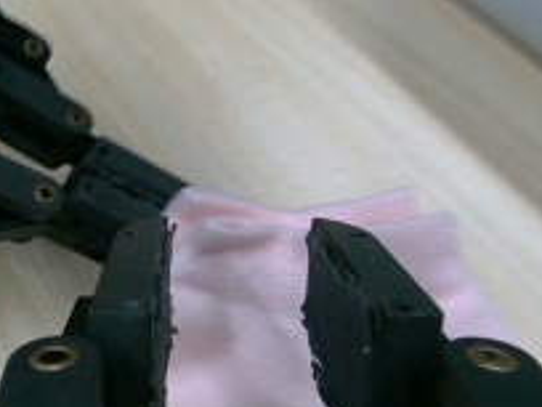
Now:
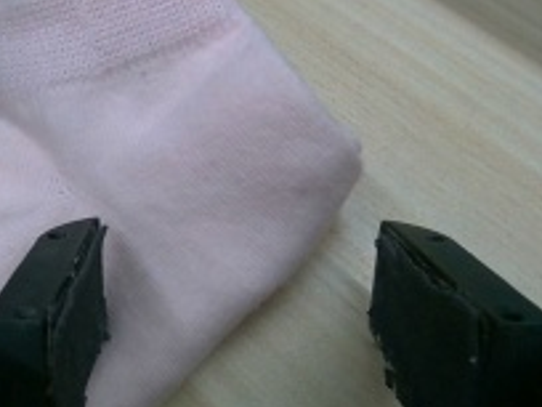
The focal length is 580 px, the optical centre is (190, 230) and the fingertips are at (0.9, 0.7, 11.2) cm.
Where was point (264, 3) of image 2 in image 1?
[480, 285]
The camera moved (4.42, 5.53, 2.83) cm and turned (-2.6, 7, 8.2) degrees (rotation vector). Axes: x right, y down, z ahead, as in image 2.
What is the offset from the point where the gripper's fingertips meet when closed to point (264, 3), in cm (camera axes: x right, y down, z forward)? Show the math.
In image 1: (480, 285)
Lens distortion: small
With the camera's turn undone = (480, 285) rotated by (2.6, -7, -8.2) degrees = (399, 222)
Parallax in y = 222 − 3 = 219 px
Pixels from centre = 222 − 230 = -8 px
Depth = (focal length × move down − pixels from centre × move ahead) / parallax = (580 × 5.53 − (-8) × 2.83) / 219 = (3207.4 − (-22.64)) / 219 = 3230.04 / 219 = 14.7 cm
Right of the camera = (x − centre x) × depth / focal length = (264 − 190) × 14.7 / 580 = 1.9 cm
Down from the camera = (y − centre y) × depth / focal length = (3 − 230) × 14.7 / 580 = -5.8 cm
From the fingertips = (right, down, depth) − fingertips = (1.9, -5.8, 14.7) − (0.9, 0.7, 11.2) = (1.0, -6.5, 3.5) cm
Between the fingers? no
